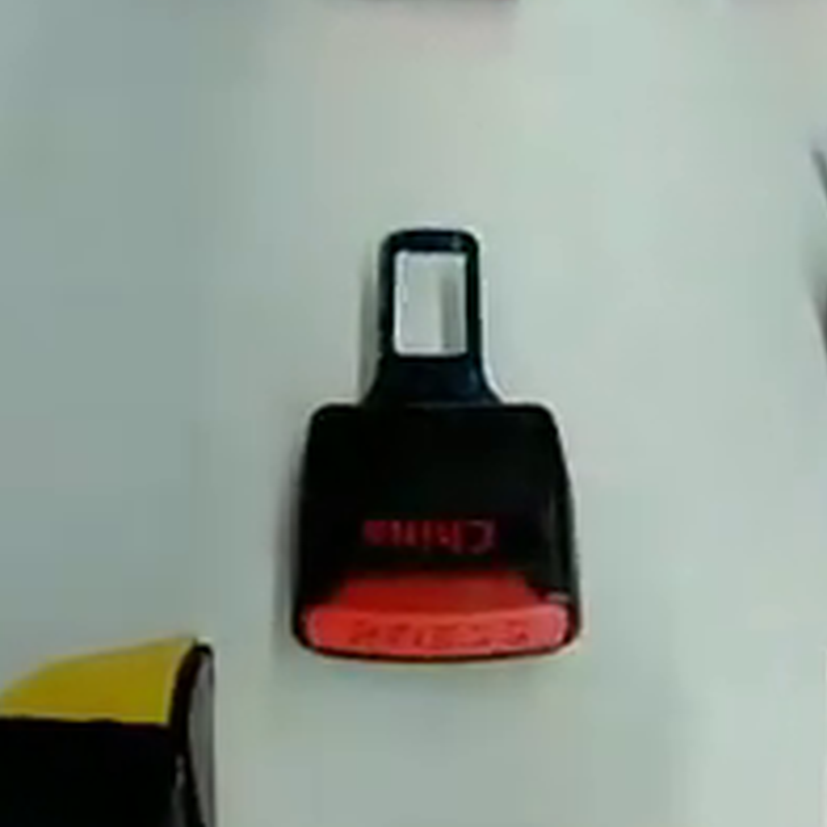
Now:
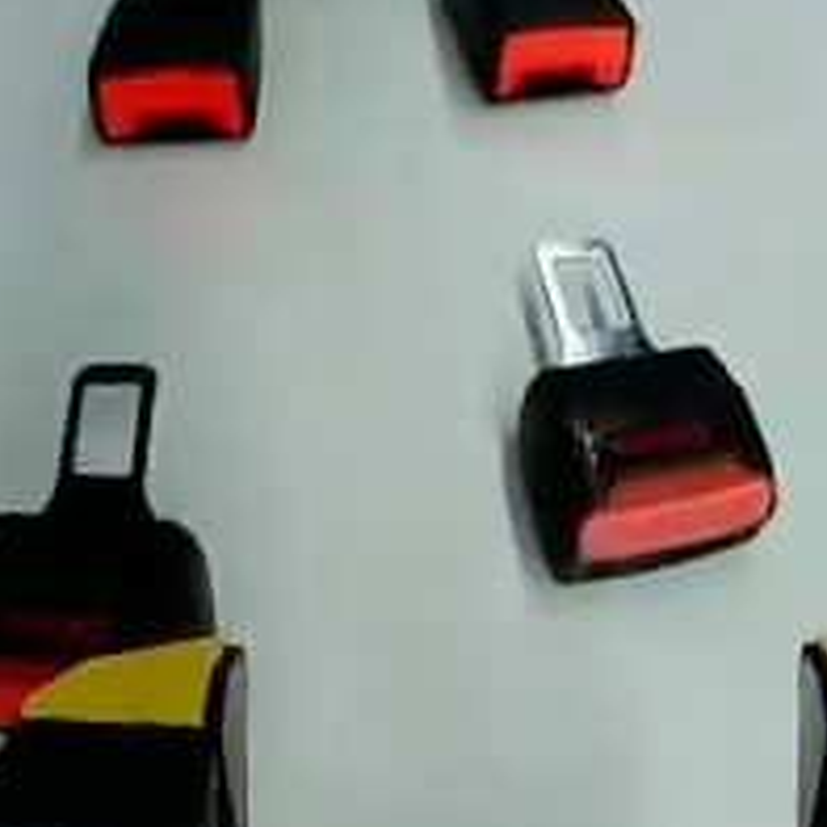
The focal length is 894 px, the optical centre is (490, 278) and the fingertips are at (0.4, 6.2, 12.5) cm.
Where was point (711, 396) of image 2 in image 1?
out of view
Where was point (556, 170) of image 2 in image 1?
[822, 42]
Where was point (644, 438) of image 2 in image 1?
out of view
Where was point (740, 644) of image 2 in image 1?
out of view
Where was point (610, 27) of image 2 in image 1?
out of view
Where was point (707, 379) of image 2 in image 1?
out of view
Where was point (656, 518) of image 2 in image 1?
out of view
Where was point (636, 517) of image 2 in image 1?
out of view
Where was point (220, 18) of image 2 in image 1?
out of view
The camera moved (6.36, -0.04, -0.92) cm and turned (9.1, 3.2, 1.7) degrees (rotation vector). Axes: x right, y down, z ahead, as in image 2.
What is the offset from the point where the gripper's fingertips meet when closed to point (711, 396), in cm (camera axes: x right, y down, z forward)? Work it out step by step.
Same point in image 1: out of view, so can't triangulate
Estimated depth ≈ 19.5 cm
Right of the camera ≈ 5.0 cm
Down from the camera ≈ 2.7 cm
Offset = (right, down, depth) − fingertips = (5.0, 2.7, 19.5) − (0.4, 6.2, 12.5) = (4.6, -3.5, 7.0) cm
Between the fingers? no
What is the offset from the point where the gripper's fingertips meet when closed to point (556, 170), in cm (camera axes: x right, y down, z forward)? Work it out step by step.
Same point in image 1: (822, 42)
Lens distortion: too large to triangulate
Estimated depth ≈ 26.7 cm
Right of the camera = (x − centre x) × depth ÷ focal length = (556 − 490) × 26.7 ÷ 894 = 2.0 cm
Down from the camera = (y − centre y) × depth ÷ focal length = (170 − 278) × 26.7 ÷ 894 = -3.2 cm
Offset = (right, down, depth) − fingertips = (2.0, -3.2, 26.7) − (0.4, 6.2, 12.5) = (1.6, -9.4, 14.2) cm
Between the fingers? no
